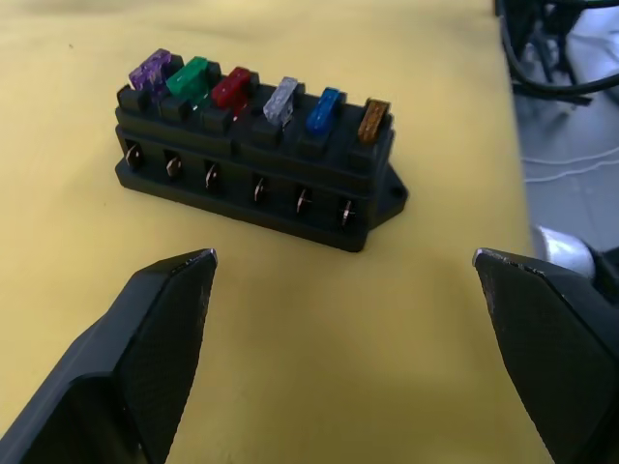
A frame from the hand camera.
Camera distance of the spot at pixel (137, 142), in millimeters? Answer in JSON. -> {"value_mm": 136}
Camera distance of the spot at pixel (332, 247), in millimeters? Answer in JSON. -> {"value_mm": 136}
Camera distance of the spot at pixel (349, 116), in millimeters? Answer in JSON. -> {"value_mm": 126}
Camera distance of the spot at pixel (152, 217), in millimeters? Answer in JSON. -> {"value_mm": 144}
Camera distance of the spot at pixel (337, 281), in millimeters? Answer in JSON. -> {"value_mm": 128}
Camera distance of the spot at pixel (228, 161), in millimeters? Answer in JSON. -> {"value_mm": 127}
